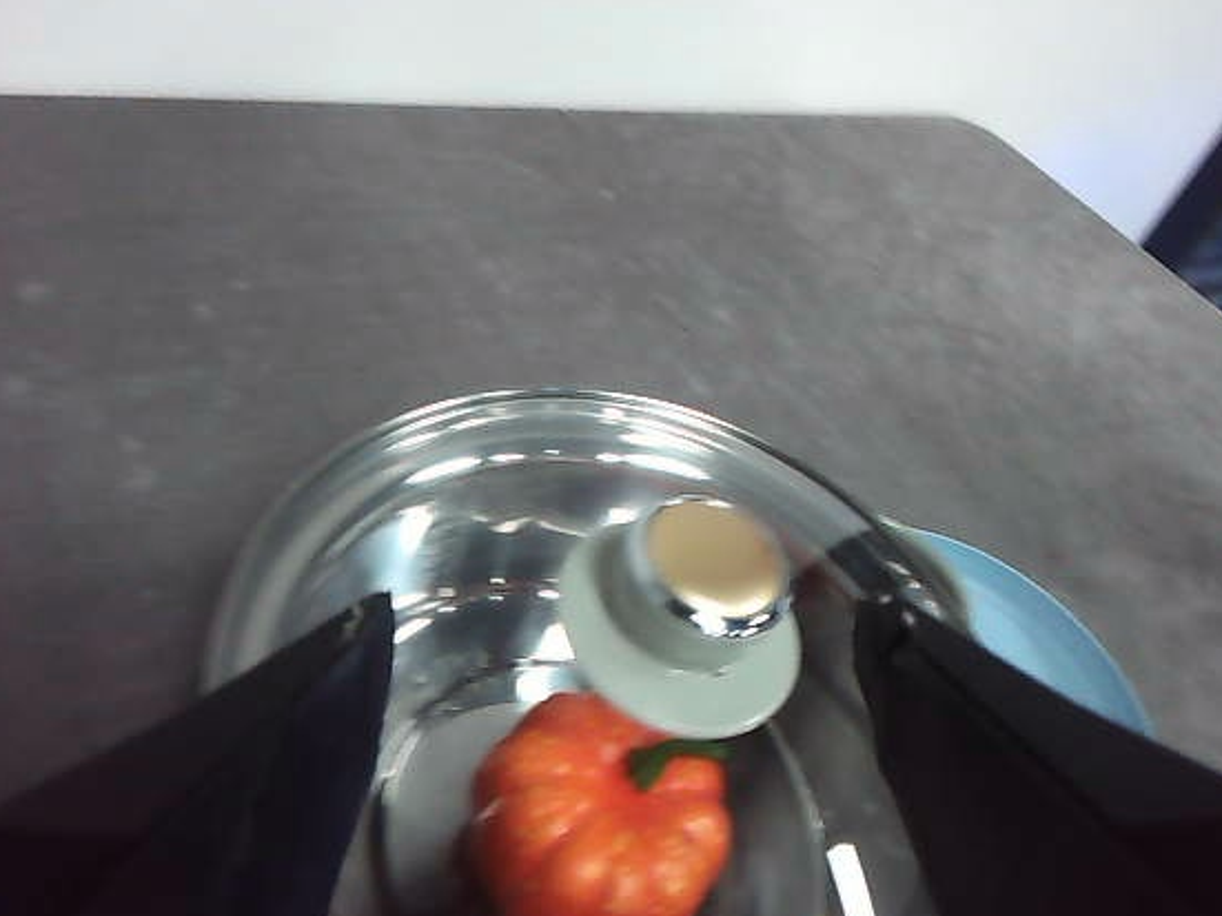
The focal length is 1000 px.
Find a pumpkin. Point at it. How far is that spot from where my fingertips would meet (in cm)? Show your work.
Where the fingertips would meet: pixel (628, 621), depth ~ 13.3 cm
Pumpkin: pixel (602, 826), depth ~ 28.3 cm
Forward = object depth - fingertip depth = 28.3 - 13.3 = 15.0 cm
Right of the fingertips ~ -0.8 cm
Down from the fingertips ~ 8.7 cm
Total distance = sqrt(forward**2 + right**2 + down**2) = sqrt(15.0**2 + (-0.8)**2 + 8.7**2) = 17.4 cm
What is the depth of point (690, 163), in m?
0.879
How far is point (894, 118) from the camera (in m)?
1.105
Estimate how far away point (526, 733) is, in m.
0.307
